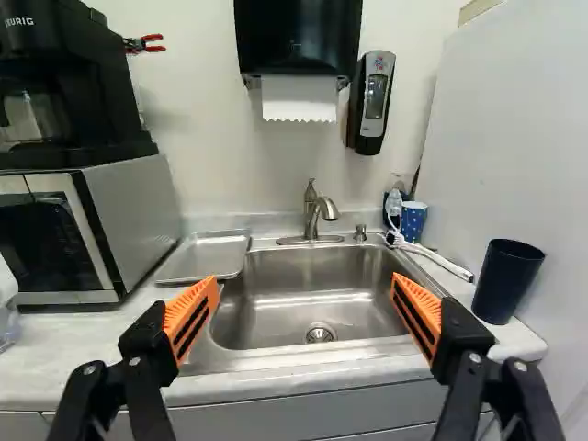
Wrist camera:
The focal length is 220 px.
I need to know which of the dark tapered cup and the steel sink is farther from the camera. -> the steel sink
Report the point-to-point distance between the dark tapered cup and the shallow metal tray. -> 30.5 inches
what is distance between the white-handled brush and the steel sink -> 16.9 inches
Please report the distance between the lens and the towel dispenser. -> 19.7 inches
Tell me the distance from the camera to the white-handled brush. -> 26.2 inches
